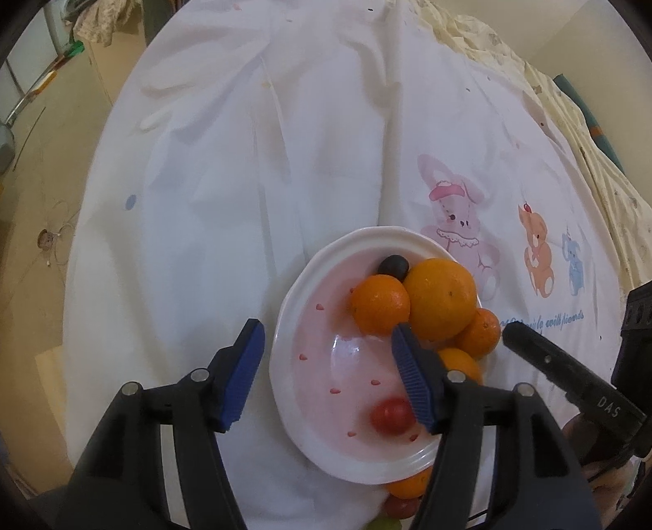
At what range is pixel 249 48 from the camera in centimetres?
18.6

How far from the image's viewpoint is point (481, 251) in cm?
23.7

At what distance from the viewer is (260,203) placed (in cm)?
17.0

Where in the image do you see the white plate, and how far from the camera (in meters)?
[293, 327], 0.151 meters

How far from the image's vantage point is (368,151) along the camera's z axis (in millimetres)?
214

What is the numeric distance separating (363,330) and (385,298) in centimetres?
2.8

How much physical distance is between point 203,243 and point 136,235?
44 mm

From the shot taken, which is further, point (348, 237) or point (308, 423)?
point (348, 237)

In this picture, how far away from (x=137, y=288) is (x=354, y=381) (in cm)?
16.0

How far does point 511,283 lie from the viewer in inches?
9.21

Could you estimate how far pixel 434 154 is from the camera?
252 millimetres

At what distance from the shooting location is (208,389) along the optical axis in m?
0.069

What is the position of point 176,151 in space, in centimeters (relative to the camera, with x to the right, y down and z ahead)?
(-10.3, -7.7, 14.0)

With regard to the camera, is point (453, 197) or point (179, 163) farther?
point (453, 197)

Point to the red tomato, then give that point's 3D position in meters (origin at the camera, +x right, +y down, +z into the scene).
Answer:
[390, 416], at (0.045, 0.105, 0.151)

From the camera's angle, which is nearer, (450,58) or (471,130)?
(471,130)

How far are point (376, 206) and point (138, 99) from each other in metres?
0.241

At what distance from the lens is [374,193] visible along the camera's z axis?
208 millimetres

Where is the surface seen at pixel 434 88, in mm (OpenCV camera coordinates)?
(161, -263, 287)
